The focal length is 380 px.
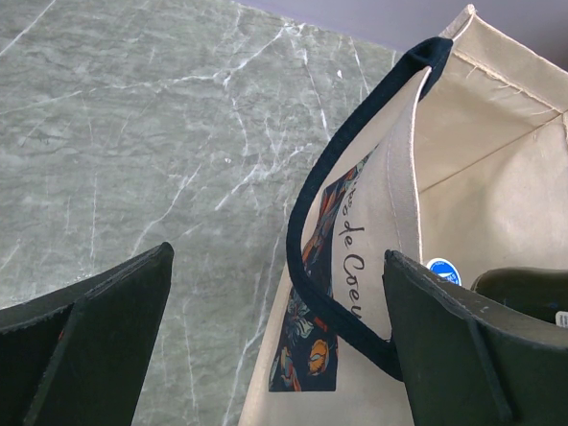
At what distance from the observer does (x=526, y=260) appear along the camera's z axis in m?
0.30

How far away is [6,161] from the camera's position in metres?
0.36

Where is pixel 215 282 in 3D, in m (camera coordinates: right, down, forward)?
(-0.071, 0.072, 0.392)

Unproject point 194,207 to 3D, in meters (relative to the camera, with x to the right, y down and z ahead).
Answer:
(-0.098, -0.006, 0.414)

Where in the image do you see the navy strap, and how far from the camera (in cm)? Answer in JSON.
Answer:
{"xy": [296, 230], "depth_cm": 28.9}

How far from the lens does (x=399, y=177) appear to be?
0.652 feet

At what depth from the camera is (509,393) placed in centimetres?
6.2

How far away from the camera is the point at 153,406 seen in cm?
33.2

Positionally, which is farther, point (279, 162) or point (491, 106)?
point (279, 162)

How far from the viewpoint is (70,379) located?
84 millimetres

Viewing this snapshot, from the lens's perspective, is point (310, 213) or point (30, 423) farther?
point (310, 213)

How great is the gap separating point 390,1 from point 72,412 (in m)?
0.66

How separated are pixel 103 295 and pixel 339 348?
17.7cm

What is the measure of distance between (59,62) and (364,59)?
442mm

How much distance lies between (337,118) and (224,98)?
16.6cm

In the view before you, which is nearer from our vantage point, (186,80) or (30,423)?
(30,423)

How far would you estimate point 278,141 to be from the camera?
0.49 m

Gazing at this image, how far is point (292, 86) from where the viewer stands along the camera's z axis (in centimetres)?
53.4
